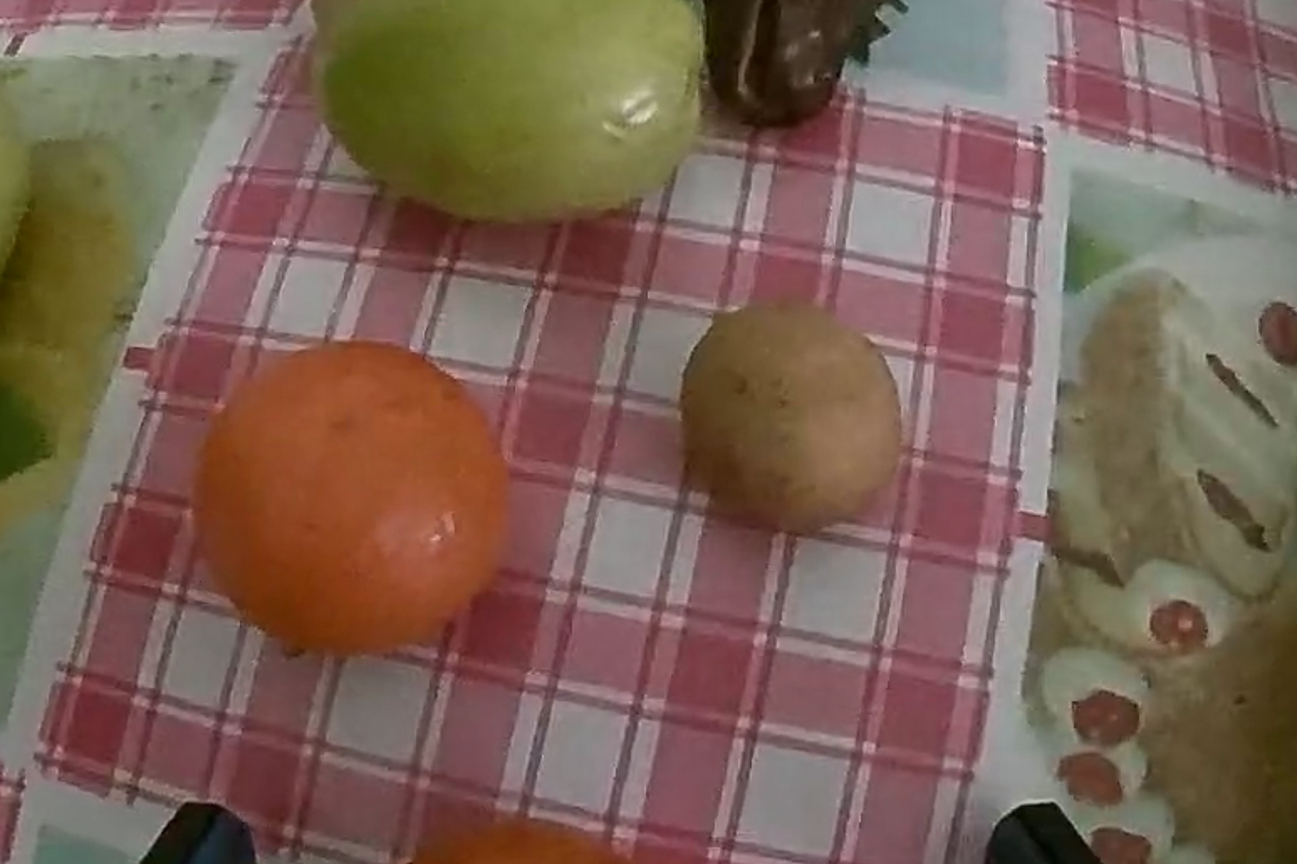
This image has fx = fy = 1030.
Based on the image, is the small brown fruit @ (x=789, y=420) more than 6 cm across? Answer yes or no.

no

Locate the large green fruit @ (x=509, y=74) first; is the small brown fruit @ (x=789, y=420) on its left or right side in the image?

right

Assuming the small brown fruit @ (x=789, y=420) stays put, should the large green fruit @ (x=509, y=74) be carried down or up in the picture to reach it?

down

